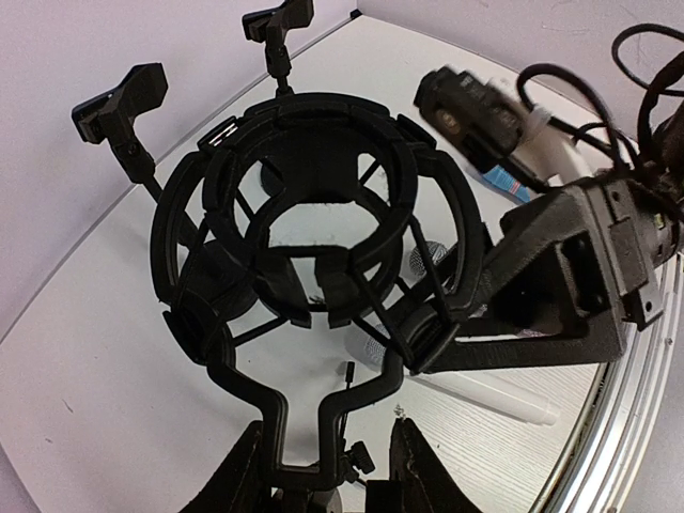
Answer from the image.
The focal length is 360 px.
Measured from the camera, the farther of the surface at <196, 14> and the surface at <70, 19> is the surface at <196, 14>.
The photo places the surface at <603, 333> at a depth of 10.3 centimetres.
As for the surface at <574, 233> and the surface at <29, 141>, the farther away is the surface at <29, 141>.
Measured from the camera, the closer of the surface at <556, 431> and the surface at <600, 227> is the surface at <600, 227>.
